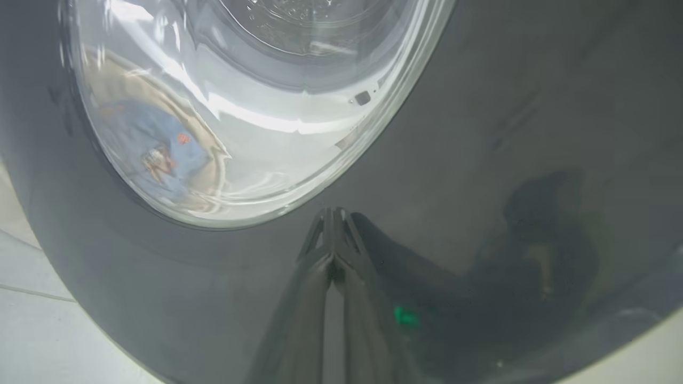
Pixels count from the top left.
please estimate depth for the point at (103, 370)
42.1 centimetres

